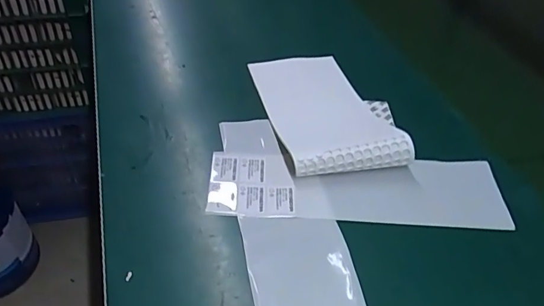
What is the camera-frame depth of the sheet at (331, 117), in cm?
54.7
